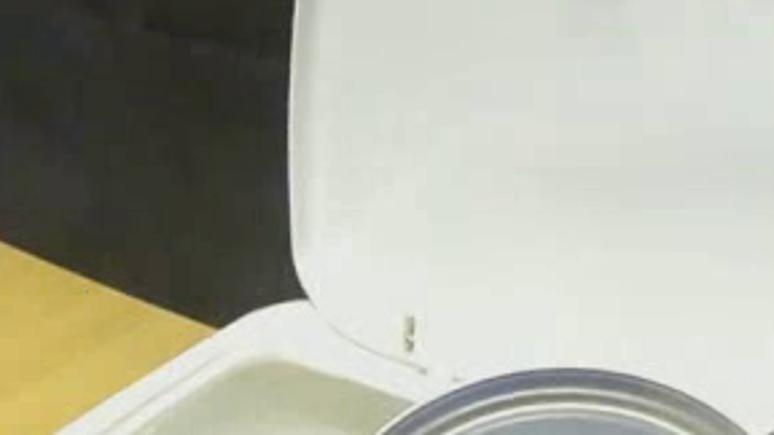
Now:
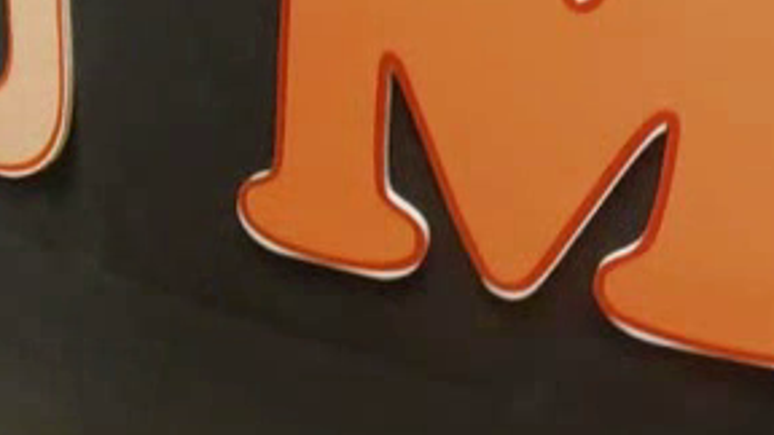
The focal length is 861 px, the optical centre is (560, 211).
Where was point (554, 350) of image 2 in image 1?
hidden
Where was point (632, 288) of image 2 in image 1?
hidden
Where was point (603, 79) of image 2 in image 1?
out of view
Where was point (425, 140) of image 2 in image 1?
out of view
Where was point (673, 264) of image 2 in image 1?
out of view
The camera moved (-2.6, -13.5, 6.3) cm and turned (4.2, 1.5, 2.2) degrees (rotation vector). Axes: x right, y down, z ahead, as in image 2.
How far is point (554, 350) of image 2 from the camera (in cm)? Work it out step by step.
Match in image 1: hidden, so can't triangulate
Depth by eye ≈ 40.5 cm
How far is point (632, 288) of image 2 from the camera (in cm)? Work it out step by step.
Match in image 1: hidden, so can't triangulate
Depth by eye ≈ 37.7 cm
